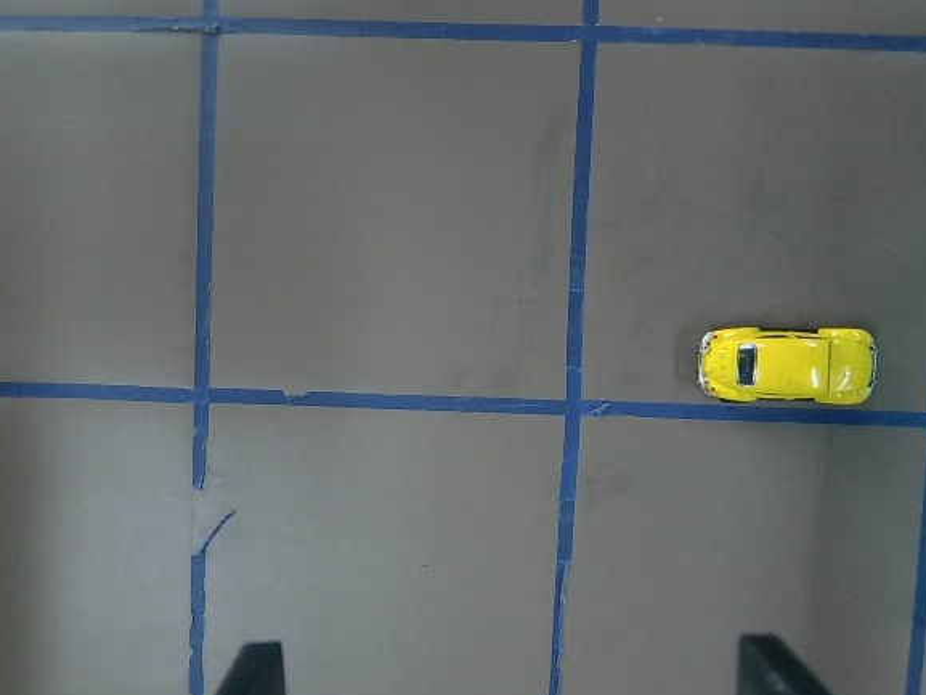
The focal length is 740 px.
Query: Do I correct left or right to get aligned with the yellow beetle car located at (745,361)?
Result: For alignment with the yellow beetle car located at (745,361), the direction of travel is right.
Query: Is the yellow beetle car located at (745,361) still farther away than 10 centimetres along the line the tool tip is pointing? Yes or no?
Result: yes
